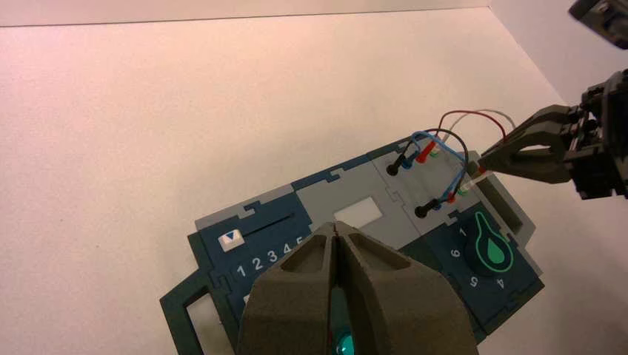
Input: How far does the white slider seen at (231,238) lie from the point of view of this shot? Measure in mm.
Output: 290 mm
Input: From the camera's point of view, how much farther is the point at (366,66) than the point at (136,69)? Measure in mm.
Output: 114 mm
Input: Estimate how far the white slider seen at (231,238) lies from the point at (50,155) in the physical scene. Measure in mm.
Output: 264 mm
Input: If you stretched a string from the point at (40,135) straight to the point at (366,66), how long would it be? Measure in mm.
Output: 489 mm
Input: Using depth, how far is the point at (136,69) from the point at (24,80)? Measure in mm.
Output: 132 mm
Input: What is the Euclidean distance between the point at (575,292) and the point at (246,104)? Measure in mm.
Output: 542 mm
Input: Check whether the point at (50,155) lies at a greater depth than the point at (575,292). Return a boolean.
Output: false
